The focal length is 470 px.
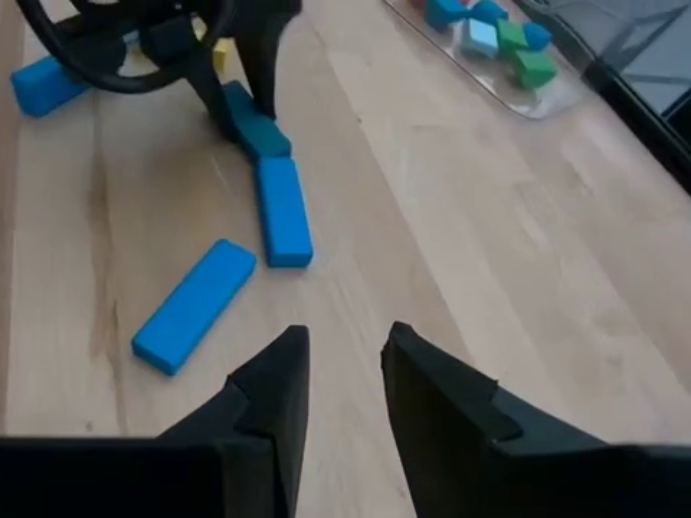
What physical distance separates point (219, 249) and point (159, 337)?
0.193 ft

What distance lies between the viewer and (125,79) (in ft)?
0.757

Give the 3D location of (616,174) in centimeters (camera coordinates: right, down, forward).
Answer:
(24.2, -7.6, 43.8)

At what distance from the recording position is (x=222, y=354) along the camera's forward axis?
0.755 feet

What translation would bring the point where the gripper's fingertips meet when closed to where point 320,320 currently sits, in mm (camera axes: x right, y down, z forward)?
(-15, 15, 150)

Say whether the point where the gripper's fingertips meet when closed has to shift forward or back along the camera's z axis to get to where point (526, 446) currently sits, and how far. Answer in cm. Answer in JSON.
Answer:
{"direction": "back", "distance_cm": 5.2}

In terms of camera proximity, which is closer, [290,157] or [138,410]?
[138,410]

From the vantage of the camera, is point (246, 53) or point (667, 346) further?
point (667, 346)

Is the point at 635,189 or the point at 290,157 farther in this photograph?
the point at 635,189

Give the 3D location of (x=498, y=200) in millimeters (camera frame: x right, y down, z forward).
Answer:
(116, -44, 366)

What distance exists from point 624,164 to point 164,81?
0.410m

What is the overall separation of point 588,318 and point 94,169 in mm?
331

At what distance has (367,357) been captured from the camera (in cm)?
25.5

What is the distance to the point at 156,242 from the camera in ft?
0.834

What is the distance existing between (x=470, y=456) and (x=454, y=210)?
0.293 m

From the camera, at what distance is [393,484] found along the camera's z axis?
0.726 ft

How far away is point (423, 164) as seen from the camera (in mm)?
364

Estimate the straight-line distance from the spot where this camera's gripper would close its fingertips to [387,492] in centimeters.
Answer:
14.2

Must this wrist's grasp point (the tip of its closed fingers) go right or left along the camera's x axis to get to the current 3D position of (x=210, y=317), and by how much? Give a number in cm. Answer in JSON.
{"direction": "left", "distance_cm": 6.8}

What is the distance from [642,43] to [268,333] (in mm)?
474

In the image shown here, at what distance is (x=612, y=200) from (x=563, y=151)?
0.060 m

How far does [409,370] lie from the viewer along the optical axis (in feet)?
0.280

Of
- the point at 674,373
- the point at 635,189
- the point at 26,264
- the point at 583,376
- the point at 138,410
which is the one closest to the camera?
the point at 138,410

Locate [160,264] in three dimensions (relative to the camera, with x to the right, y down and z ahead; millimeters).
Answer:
(-102, 3, 247)

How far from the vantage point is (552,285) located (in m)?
0.331

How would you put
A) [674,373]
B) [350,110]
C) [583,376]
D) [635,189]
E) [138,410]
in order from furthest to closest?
[635,189]
[350,110]
[674,373]
[583,376]
[138,410]

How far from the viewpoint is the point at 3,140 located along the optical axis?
26.0cm
